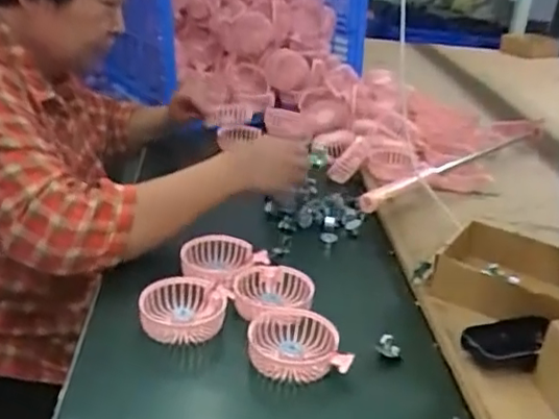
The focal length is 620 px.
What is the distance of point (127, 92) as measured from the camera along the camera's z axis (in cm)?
135.2

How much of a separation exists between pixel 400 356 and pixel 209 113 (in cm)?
55.8

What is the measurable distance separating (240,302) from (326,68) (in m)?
0.77

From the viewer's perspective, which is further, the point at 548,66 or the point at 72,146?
the point at 548,66

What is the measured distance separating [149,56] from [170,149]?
0.26 metres

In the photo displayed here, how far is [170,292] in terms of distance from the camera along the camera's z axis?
2.274 feet

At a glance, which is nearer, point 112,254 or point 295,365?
point 295,365

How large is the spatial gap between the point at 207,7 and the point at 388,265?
72.5 centimetres

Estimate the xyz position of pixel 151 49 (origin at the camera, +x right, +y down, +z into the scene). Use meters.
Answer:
(-0.255, -0.320, 1.244)

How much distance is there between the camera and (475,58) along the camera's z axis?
68.29 inches

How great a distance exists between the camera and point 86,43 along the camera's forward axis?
0.86 metres

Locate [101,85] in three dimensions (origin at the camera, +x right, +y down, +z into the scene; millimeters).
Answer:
(-393, -274, 1385)

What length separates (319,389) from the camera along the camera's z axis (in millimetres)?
606

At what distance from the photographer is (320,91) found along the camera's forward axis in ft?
4.08

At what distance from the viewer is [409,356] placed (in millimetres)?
655

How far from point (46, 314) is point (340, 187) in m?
0.48

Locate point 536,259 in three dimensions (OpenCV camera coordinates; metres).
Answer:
(0.317, 0.061, 0.761)

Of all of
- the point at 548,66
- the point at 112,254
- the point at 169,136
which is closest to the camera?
the point at 112,254

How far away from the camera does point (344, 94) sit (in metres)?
1.25

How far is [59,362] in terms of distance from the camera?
33.65 inches

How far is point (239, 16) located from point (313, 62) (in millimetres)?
189

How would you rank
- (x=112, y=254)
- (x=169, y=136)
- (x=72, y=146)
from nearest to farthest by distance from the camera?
(x=112, y=254) → (x=72, y=146) → (x=169, y=136)
